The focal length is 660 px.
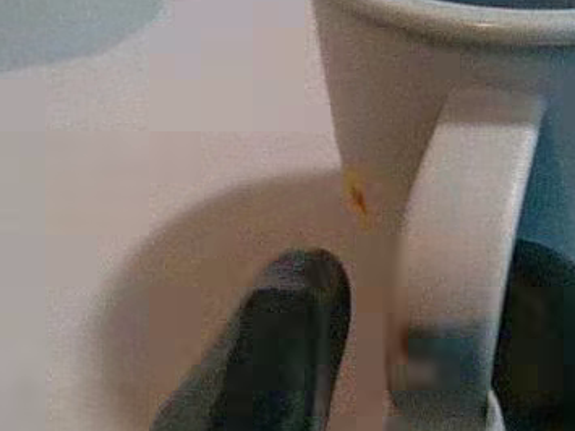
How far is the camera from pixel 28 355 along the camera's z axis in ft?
0.545

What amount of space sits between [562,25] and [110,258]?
137 millimetres

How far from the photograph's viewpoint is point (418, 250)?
3.02 inches

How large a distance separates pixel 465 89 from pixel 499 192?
1.7cm

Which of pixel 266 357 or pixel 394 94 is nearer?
pixel 266 357

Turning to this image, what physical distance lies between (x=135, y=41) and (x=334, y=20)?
17.5 cm

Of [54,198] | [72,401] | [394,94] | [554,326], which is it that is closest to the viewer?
[554,326]

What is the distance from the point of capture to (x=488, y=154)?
0.079 meters

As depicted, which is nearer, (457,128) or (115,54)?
(457,128)

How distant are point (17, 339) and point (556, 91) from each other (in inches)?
5.59

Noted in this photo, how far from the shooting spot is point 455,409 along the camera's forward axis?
79 millimetres

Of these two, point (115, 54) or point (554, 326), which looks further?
point (115, 54)

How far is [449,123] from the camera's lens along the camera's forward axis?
0.273 feet

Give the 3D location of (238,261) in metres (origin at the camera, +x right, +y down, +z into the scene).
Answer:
(-0.012, 0.012, 0.171)

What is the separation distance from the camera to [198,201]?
0.620ft

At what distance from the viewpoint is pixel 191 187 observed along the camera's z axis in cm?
19.4

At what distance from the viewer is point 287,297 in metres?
0.077

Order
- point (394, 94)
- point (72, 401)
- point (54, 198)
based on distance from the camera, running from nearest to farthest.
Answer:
1. point (394, 94)
2. point (72, 401)
3. point (54, 198)

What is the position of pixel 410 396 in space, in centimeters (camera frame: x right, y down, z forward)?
(1.5, 2.2, 8.0)

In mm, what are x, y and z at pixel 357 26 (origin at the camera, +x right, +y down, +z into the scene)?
(10, -27, 94)

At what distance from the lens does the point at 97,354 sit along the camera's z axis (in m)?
0.162
